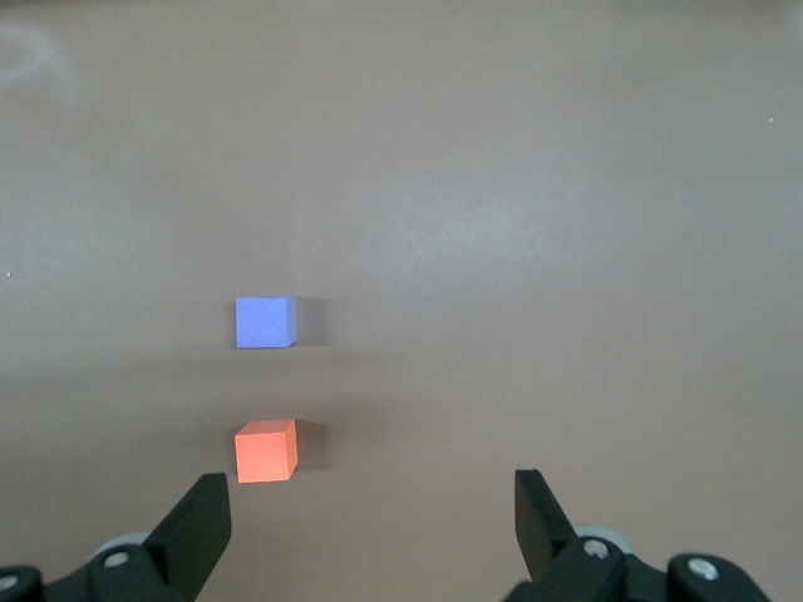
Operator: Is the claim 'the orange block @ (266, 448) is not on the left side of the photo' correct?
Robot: no
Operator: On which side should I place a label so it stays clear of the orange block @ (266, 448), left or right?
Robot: right
